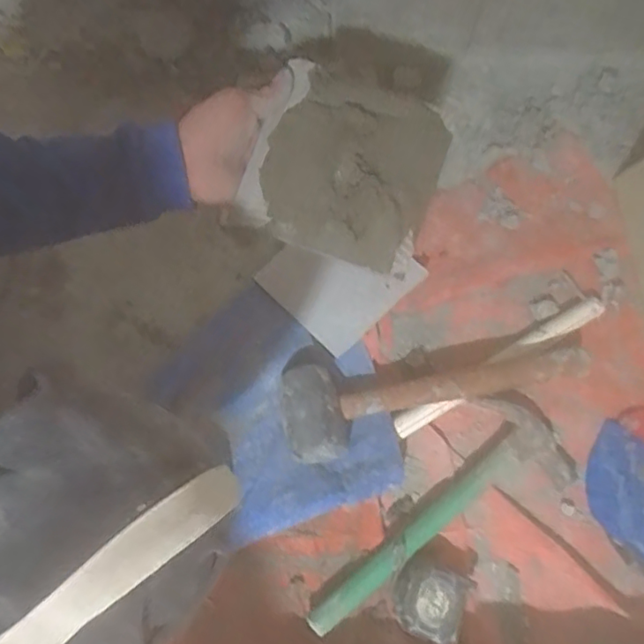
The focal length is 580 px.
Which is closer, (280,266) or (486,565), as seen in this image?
(486,565)

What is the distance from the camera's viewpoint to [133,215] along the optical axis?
1.428 feet

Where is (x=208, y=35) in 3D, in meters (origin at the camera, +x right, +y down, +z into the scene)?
(-0.163, -0.413, 0.835)

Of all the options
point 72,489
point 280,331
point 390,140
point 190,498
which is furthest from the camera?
point 280,331

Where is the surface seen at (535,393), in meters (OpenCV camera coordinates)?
(0.241, 0.080, 0.654)

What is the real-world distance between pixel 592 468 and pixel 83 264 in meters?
0.644

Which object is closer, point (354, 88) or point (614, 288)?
point (354, 88)

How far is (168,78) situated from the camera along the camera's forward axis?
82.6cm

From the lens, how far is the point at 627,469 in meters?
0.626

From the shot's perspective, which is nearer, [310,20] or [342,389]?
[342,389]

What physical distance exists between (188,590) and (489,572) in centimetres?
45.5

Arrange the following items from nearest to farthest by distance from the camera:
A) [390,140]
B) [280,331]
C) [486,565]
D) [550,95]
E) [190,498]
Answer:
[190,498] → [390,140] → [486,565] → [280,331] → [550,95]

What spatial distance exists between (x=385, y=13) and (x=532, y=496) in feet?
1.982

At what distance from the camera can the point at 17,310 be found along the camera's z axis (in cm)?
67.9

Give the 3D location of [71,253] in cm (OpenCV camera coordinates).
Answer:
(-31.3, -8.6, 72.5)

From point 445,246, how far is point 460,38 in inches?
11.35

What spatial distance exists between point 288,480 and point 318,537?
7.0 centimetres

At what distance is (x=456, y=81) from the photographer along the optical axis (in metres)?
0.792

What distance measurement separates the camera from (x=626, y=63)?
30.56 inches

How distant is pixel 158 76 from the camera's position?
32.58 inches

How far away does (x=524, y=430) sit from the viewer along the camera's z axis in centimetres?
62.5

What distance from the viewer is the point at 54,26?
82.3 cm

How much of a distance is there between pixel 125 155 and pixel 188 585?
310 mm
